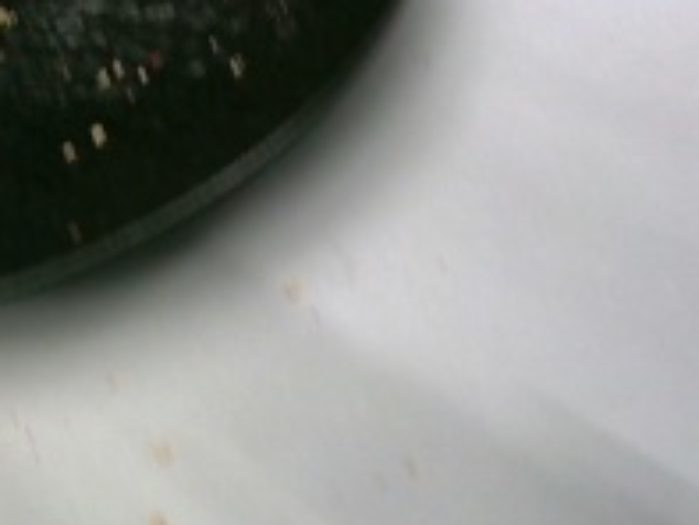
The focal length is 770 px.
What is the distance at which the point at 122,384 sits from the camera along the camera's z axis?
147mm

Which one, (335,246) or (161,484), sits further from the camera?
(335,246)

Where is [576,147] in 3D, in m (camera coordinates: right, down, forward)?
(0.046, -0.024, 0.161)

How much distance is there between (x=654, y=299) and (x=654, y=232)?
0.014 metres

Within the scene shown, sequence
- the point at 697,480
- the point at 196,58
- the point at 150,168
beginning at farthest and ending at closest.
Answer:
the point at 196,58
the point at 150,168
the point at 697,480

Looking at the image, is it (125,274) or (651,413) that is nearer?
(651,413)

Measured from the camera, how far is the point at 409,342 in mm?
143

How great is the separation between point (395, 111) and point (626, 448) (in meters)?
0.085

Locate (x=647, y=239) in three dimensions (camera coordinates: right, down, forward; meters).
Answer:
(0.054, -0.004, 0.148)

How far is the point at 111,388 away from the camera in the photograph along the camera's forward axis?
146 millimetres

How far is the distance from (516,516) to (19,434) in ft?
0.302

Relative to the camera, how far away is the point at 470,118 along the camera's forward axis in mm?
169

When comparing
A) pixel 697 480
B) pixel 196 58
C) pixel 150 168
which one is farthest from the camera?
pixel 196 58

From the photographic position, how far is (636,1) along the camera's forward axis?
0.180 metres

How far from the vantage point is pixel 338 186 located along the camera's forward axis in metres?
0.165

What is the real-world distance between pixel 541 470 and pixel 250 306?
0.061 m

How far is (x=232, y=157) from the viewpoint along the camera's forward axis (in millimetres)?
144

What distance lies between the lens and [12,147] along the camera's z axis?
0.171 m

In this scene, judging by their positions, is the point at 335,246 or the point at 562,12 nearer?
the point at 335,246

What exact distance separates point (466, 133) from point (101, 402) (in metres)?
0.094

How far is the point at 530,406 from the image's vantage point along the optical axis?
5.28 inches

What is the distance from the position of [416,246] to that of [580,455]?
4.9cm

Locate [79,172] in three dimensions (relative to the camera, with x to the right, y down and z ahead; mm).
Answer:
(-58, -19, 160)
